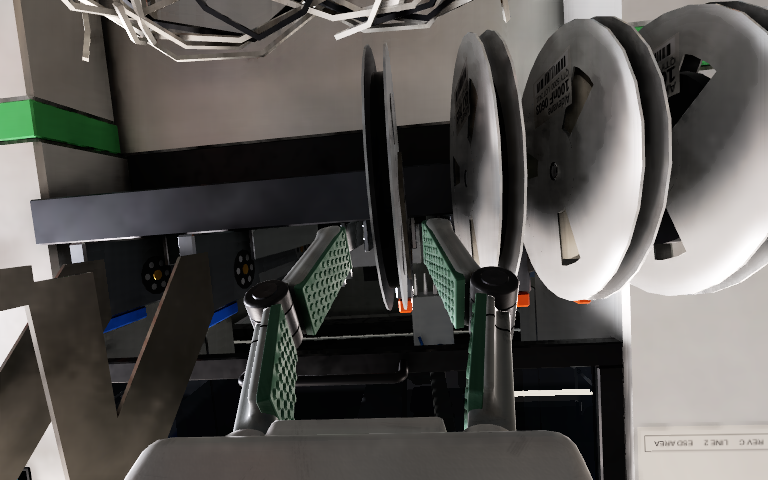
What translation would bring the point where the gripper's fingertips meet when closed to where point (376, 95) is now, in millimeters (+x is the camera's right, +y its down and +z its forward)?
(-4, -84, 19)

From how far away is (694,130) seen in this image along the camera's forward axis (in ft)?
0.605

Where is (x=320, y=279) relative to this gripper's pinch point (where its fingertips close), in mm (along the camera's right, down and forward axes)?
(-27, 9, -23)

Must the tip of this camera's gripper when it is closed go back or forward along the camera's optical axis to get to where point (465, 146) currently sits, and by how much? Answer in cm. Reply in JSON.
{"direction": "forward", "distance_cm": 7.0}

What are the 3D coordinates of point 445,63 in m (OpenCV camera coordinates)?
(0.098, -0.281, 0.526)

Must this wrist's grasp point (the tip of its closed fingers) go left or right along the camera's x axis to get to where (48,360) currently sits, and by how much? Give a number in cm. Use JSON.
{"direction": "left", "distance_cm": 19.9}

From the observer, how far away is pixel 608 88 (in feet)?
0.531

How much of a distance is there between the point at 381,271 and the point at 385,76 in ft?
0.323

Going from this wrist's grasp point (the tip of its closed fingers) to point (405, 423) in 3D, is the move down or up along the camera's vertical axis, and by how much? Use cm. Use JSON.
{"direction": "down", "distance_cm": 2.8}

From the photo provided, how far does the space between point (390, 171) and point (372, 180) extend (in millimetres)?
19

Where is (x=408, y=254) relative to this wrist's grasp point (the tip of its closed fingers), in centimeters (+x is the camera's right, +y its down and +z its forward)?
(2.0, 0.5, 11.2)

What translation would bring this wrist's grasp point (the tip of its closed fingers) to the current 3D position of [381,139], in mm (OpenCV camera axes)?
(-2, -58, 9)

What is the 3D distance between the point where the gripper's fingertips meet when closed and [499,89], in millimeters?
107

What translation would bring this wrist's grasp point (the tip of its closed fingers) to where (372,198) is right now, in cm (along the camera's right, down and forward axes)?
(-0.6, -2.7, 0.4)

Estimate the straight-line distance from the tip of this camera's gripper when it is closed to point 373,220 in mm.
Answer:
17

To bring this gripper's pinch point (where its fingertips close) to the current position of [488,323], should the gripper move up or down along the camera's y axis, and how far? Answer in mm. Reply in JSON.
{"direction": "down", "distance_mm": 17}

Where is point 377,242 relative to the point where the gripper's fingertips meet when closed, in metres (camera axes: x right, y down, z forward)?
(-0.004, -0.006, 0.012)

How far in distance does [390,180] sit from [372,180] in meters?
0.018

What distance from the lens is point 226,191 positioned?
0.406 meters

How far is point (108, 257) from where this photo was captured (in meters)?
0.366
